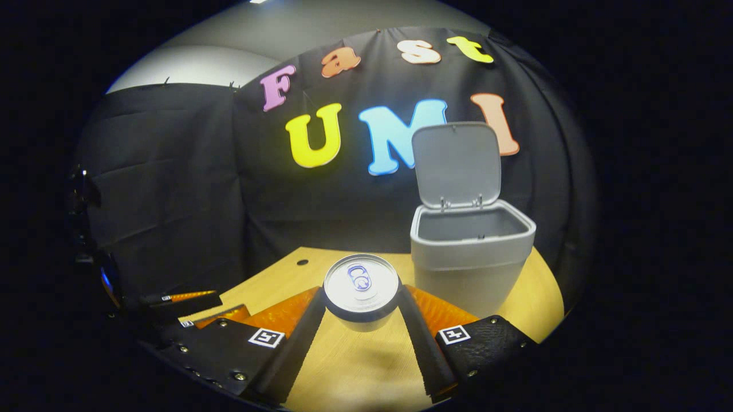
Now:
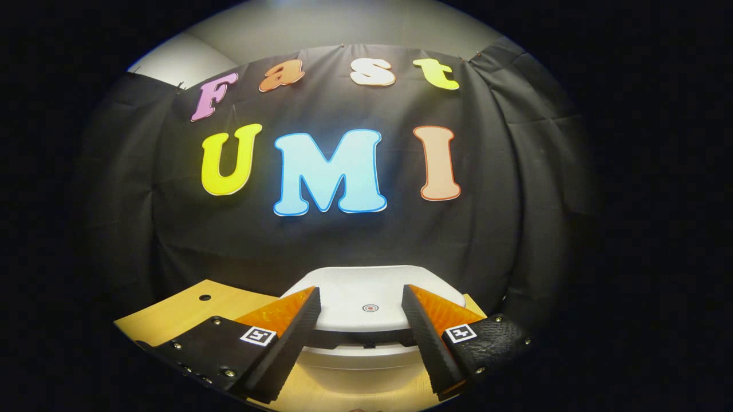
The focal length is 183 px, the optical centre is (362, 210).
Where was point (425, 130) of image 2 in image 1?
[480, 97]
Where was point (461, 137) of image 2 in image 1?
[509, 101]
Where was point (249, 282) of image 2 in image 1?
[345, 241]
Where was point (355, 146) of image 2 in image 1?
[427, 113]
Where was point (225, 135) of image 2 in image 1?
[307, 116]
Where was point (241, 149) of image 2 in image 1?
[327, 126]
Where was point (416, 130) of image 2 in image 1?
[472, 98]
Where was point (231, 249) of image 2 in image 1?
[327, 212]
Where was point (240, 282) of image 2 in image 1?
[335, 242]
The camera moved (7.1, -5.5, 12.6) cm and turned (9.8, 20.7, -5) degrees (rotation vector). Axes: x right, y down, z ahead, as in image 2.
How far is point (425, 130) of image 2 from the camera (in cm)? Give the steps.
Match in image 1: (480, 97)
Lens distortion: too large to triangulate
Depth: about 56.4 cm
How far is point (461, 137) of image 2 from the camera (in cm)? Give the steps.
Match in image 1: (509, 101)
Lens distortion: too large to triangulate
Depth: about 56.8 cm
